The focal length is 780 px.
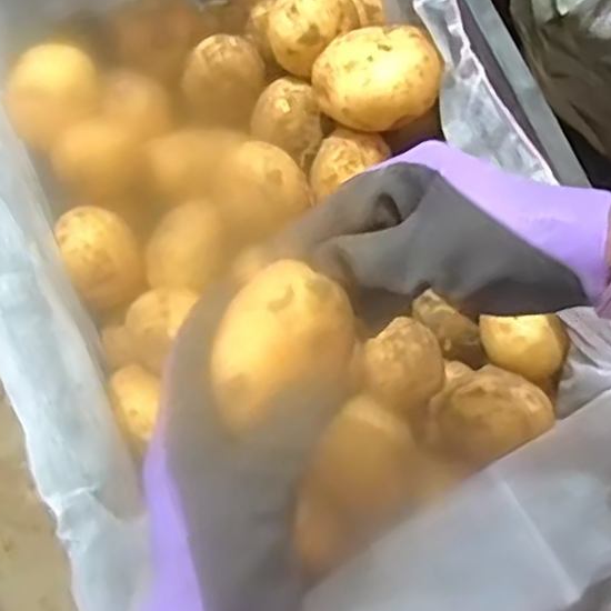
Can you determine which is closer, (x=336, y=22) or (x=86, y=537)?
(x=86, y=537)

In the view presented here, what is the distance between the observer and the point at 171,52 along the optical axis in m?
0.548

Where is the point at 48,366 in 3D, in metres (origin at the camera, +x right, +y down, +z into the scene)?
(-0.140, 0.032, 0.429)

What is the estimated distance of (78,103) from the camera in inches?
20.86

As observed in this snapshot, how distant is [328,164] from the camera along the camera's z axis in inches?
20.19

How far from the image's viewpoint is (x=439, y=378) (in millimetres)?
526

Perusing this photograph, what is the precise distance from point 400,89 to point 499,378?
0.194 m

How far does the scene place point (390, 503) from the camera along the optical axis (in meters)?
0.500

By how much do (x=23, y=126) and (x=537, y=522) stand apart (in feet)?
1.297

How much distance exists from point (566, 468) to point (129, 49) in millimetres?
413

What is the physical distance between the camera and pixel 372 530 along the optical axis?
49.8cm

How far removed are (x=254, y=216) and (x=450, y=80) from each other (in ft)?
0.525

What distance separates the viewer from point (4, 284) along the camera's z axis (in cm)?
42.9

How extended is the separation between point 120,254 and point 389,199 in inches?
10.05

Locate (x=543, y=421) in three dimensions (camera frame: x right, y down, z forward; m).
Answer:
(0.146, 0.070, 0.487)

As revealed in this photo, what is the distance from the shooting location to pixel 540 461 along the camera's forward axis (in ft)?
1.380

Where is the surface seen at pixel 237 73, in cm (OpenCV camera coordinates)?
(-4.9, -16.6, 54.7)

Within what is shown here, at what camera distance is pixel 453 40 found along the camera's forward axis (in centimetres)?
49.4

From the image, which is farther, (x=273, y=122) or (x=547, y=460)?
(x=273, y=122)

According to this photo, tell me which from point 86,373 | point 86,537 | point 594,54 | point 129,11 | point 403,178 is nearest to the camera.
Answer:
point 403,178

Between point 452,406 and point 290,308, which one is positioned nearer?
point 290,308

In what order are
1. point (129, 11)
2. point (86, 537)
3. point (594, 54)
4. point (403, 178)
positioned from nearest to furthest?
point (403, 178) < point (86, 537) < point (594, 54) < point (129, 11)

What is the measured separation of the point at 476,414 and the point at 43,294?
26.3cm
